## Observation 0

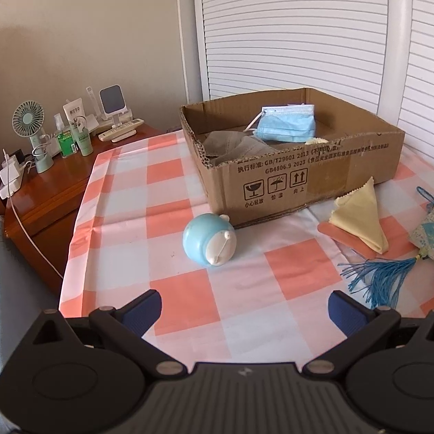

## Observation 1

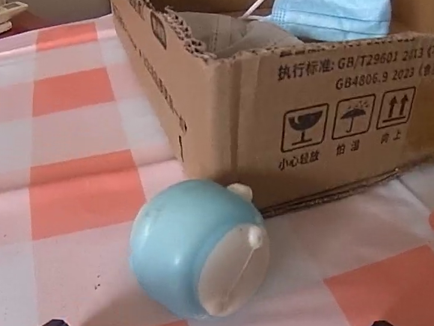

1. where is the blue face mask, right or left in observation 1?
Right
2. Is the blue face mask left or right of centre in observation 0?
Right
